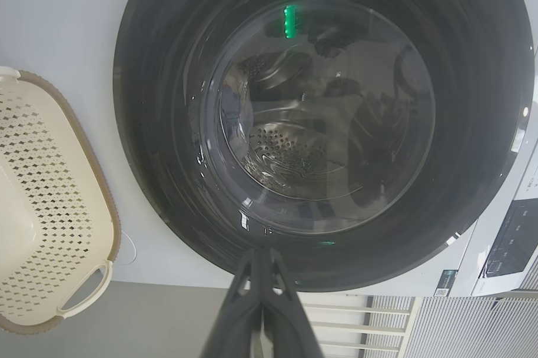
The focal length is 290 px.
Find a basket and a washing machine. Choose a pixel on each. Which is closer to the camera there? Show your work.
Basket: at (6, 225), depth ≈ 41.7 cm
Washing machine: at (365, 134), depth ≈ 37.3 cm
Depths: 37.3 < 41.7
Closer to the camera: washing machine
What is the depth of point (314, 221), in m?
0.44
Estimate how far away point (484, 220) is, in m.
0.39
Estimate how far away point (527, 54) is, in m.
0.25
